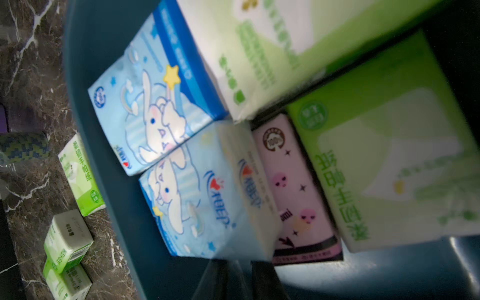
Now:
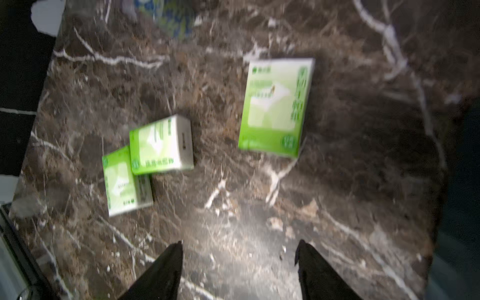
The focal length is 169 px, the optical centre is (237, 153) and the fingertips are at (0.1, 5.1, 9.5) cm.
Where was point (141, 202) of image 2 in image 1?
[75, 292]
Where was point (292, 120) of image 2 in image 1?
[87, 180]
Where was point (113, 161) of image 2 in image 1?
[46, 273]
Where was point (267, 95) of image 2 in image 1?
[72, 173]
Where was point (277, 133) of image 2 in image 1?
[86, 193]
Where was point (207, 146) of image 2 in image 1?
[93, 220]
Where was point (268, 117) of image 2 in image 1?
[79, 187]
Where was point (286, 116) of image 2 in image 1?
[84, 180]
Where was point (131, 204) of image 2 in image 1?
[66, 298]
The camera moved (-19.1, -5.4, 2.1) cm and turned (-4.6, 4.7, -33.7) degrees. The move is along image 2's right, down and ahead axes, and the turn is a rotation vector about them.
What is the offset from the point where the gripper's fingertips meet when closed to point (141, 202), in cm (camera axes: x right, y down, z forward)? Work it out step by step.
Match in image 1: (75, 292)
Lens distortion: small
Without the rotation = (75, 292) rotated by (4.6, -4.7, 33.7) degrees = (2, 163)
Disparity in x = 2 - 141 = -139 px
Pixels from centre = 2 - 237 = -235 px
Depth = (focal length * move right - pixels from centre * move ahead) / disparity = (169 * (-19.1) - (-235) * 2.1) / (-139) = (-3227.9 - (-493.5)) / (-139) = -2734.4 / (-139) = 19.7 cm
Right of the camera ~ -11.3 cm
Down from the camera ~ 5.4 cm
Offset = (right, down, depth) - fingertips = (-11.3, 5.4, 19.7) - (0.1, 5.1, 9.5) = (-11.4, 0.3, 10.2) cm
Between the fingers? no
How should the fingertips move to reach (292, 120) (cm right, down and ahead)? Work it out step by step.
Match in image 1: (87, 180)
Lens distortion: small
Without the rotation = (87, 180) rotated by (4.6, -4.7, 33.7) degrees = (74, 69)
Disparity in x = 74 - 292 = -218 px
Pixels from centre = 74 - 237 = -163 px
Depth = (focal length * move right - pixels from centre * move ahead) / disparity = (169 * (-19.1) - (-163) * 2.1) / (-218) = (-3227.9 - (-342.3)) / (-218) = -2885.6 / (-218) = 13.2 cm
Right of the camera ~ 4.3 cm
Down from the camera ~ -2.4 cm
Offset = (right, down, depth) - fingertips = (4.3, -2.4, 13.2) - (0.1, 5.1, 9.5) = (4.2, -7.5, 3.7) cm
Between the fingers? no
